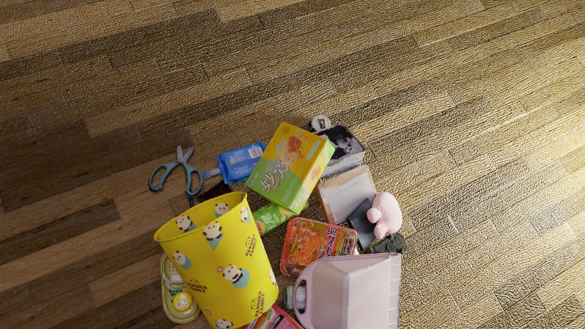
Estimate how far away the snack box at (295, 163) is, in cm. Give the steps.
Opposite edges: (308, 131), (271, 202)
Actual size across the view ≈ 21.3 cm
Apparent size = sqrt((308 - 271)^2 + (202 - 131)^2) = 80 px
Focal length ≈ 420 px
Distance from the camera = focal length * actual size / apparent size = 420 * 21.3 / 80 = 111.8 cm
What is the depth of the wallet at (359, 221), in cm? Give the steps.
Opposite edges: (367, 198), (361, 250)
Actual size across the view ≈ 14.9 cm
Apparent size = sqrt((367 - 361)^2 + (250 - 198)^2) = 52 px
Distance from the camera = focal length * actual size / apparent size = 420 * 14.9 / 52 = 120.3 cm
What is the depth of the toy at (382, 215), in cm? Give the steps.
Opposite edges: (376, 194), (393, 233)
Actual size across the view ≈ 12.0 cm
Apparent size = sqrt((393 - 376)^2 + (233 - 194)^2) = 43 px
Distance from the camera = focal length * actual size / apparent size = 420 * 12.0 / 43 = 117.2 cm
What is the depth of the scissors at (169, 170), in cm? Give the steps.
Opposite edges: (148, 180), (204, 180)
Actual size across the view ≈ 15.4 cm
Apparent size = 204 - 148 = 56 px
Distance from the camera = focal length * actual size / apparent size = 420 * 15.4 / 56 = 115.5 cm
